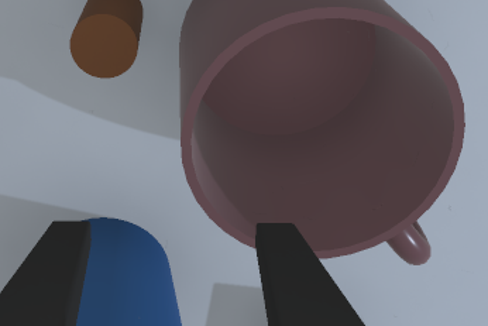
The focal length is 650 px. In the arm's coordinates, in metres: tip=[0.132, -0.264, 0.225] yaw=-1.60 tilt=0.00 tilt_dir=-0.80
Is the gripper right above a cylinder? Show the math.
Cylinder: at (107, 31)
Going straight down, the gripper lands at: (174, 30)
Offset right in the image ≈ -0.022 m
Offset up in the image ≈ 0.012 m
Image right, in the arm's axes = (cos(yaw), sin(yaw)) = (cos(-1.60), sin(-1.60)) = (-0.029, -1.000)
Image up, in the arm's axes = (-sin(yaw), cos(yaw)) = (1.000, -0.029)
Move = offset right × image right + offset up × image up = -0.022 × (-0.029, -1.000) + 0.012 × (1.000, -0.029) = (0.013, 0.022) m
Target = tip + move = (0.132, -0.264) + (0.013, 0.022) = (0.145, -0.242) m
Length of the move = √(0.013² + 0.022²) = 0.026 m
Lined up (within 0.02 m)? 0.026 ≥ 0.02, so no
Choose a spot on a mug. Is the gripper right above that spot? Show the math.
Mug: at (313, 107)
Going straight down, the gripper lands at: (174, 30)
Offset right in the image ≈ 0.056 m
Offset up in the image ≈ -0.031 m
Image right, in the arm's axes = (cos(yaw), sin(yaw)) = (cos(-1.60), sin(-1.60)) = (-0.029, -1.000)
Image up, in the arm's axes = (-sin(yaw), cos(yaw)) = (1.000, -0.029)
Move = offset right × image right + offset up × image up = 0.056 × (-0.029, -1.000) + (-0.031) × (1.000, -0.029) = (-0.033, -0.055) m
Target = tip + move = (0.132, -0.264) + (-0.033, -0.055) = (0.099, -0.319) m
Length of the move = √((-0.033)² + (-0.055)²) = 0.064 m
Lined up (within 0.02 m)? 0.064 ≥ 0.02, so no
